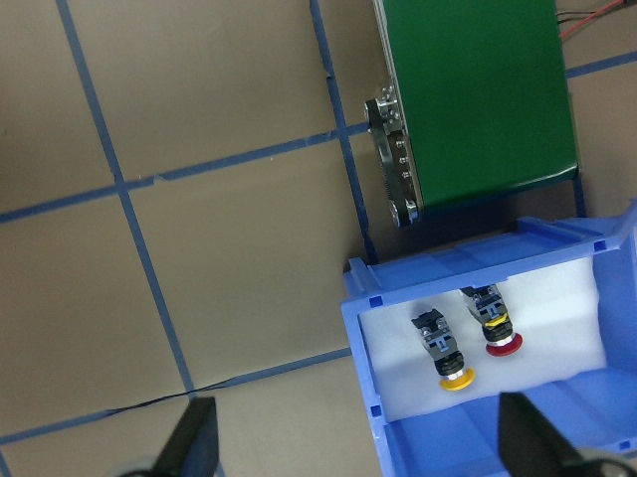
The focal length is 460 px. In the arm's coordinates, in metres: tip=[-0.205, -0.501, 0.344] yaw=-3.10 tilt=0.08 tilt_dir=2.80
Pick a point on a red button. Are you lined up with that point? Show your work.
Red button: at (492, 322)
Spot straight below the gripper: (310, 247)
Error right in the image ≈ 0.178 m
Error up in the image ≈ -0.072 m
Image right, in the arm's axes = (cos(yaw), sin(yaw)) = (cos(-3.10), sin(-3.10)) = (-0.999, -0.042)
Image up, in the arm's axes = (-sin(yaw), cos(yaw)) = (0.042, -0.999)
Move = error right × image right + error up × image up = 0.178 × (-0.999, -0.042) + (-0.072) × (0.042, -0.999) = (-0.181, 0.064) m
Target = tip + move = (-0.205, -0.501) + (-0.181, 0.064) = (-0.386, -0.437) m
Distance to move = √((-0.181)² + 0.064²) = 0.192 m
Lined up (within 0.02 m)? 0.192 ≥ 0.02, so no
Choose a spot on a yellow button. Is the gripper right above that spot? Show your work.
Yellow button: at (445, 357)
Spot straight below the gripper: (310, 247)
Error right in the image ≈ 0.133 m
Error up in the image ≈ -0.110 m
Image right, in the arm's axes = (cos(yaw), sin(yaw)) = (cos(-3.10), sin(-3.10)) = (-0.999, -0.042)
Image up, in the arm's axes = (-sin(yaw), cos(yaw)) = (0.042, -0.999)
Move = error right × image right + error up × image up = 0.133 × (-0.999, -0.042) + (-0.110) × (0.042, -0.999) = (-0.137, 0.104) m
Target = tip + move = (-0.205, -0.501) + (-0.137, 0.104) = (-0.342, -0.397) m
Distance to move = √((-0.137)² + 0.104²) = 0.172 m
Lined up (within 0.02 m)? 0.172 ≥ 0.02, so no
